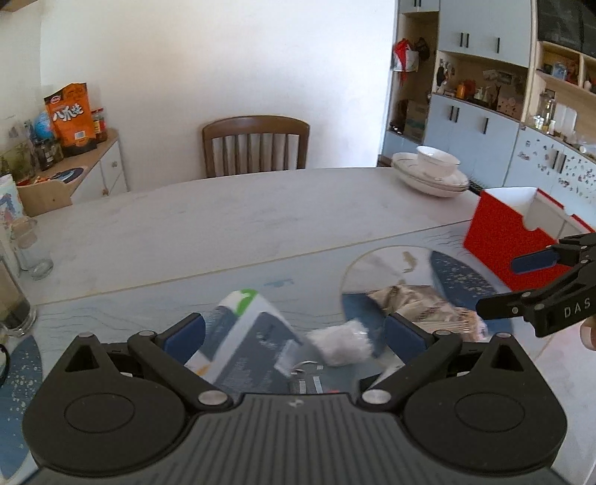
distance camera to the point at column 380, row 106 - 127.9 cm.
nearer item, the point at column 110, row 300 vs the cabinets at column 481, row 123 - The point at column 110, row 300.
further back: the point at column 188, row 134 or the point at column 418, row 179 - The point at column 188, row 134.
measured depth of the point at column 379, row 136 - 138.2 cm.
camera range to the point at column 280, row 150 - 117.6 cm.
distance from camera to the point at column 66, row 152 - 69.3 cm.
